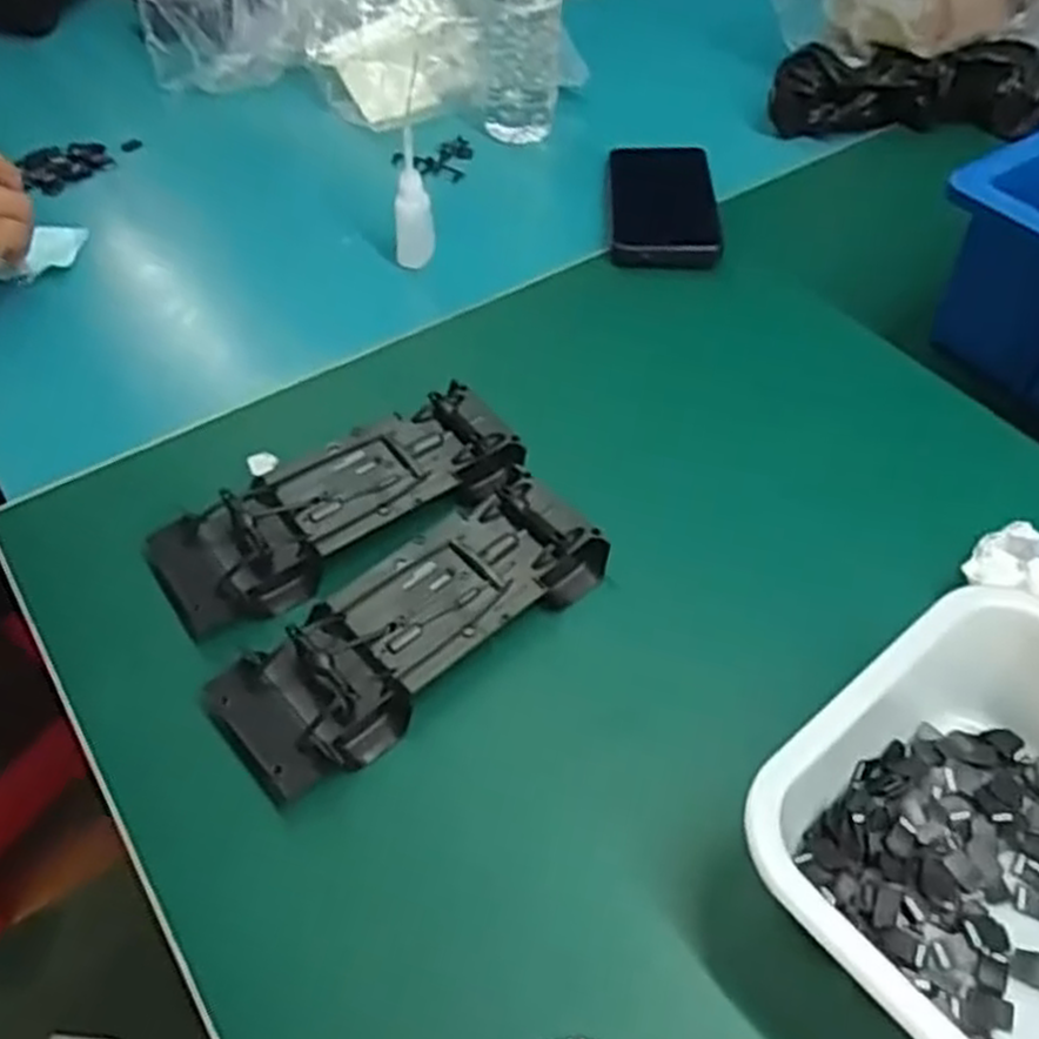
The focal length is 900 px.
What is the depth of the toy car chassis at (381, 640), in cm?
42.9
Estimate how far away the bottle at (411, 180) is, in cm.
61.7
